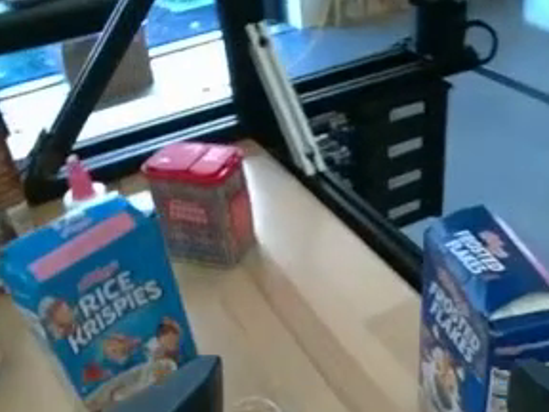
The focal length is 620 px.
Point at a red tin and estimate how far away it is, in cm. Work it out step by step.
Pixel: (199, 201)
Edges: (187, 142), (211, 261)
Apparent size = sqrt((211 - 187)**2 + (261 - 142)**2) = 121 px
Actual size ~ 9.2 cm
Distance = focal length * actual size / apparent size = 620 * 9.2 / 121 = 47.1 cm
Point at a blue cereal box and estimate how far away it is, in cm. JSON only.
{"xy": [481, 351], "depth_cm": 25.2}
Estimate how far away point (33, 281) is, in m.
0.28
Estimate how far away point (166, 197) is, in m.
0.46
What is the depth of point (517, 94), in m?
2.61
